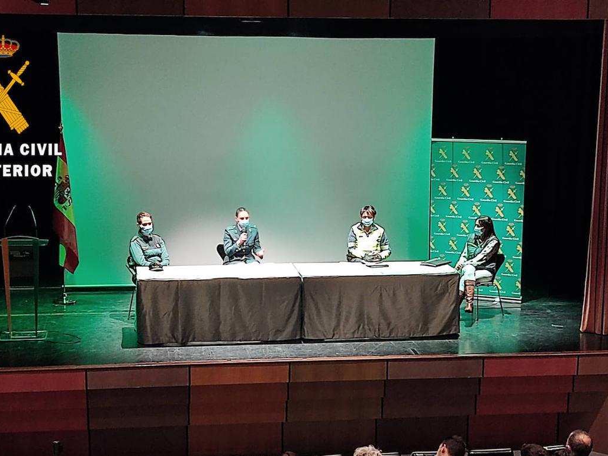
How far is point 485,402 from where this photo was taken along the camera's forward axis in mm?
6904

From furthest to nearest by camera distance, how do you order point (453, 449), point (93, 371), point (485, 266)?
point (485, 266), point (93, 371), point (453, 449)

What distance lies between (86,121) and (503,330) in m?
4.56

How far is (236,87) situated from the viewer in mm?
8705

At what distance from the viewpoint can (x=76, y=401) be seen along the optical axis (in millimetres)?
6446

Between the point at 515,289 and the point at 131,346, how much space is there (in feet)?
12.7

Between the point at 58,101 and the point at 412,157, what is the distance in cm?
367

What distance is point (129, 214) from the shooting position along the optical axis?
344 inches

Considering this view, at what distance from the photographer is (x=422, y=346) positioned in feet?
22.8

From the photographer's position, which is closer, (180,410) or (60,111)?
(180,410)

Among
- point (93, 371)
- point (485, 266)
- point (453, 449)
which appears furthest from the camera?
point (485, 266)

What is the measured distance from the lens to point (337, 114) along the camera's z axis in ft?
28.9

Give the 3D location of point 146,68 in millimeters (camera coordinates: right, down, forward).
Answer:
(-1600, -1615, 8604)

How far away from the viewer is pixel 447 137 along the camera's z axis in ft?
28.8

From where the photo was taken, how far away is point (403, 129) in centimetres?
888

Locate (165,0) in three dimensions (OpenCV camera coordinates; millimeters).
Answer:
(-1098, -1805, 6717)

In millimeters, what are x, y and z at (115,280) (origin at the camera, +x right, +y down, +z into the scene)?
(-1971, 547, 8835)

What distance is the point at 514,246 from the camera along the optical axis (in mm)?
8417

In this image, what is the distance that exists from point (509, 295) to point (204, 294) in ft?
10.7

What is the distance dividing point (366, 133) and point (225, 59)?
1.65m

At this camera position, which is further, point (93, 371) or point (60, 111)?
point (60, 111)

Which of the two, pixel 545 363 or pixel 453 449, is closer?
pixel 453 449

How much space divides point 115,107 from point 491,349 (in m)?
4.43
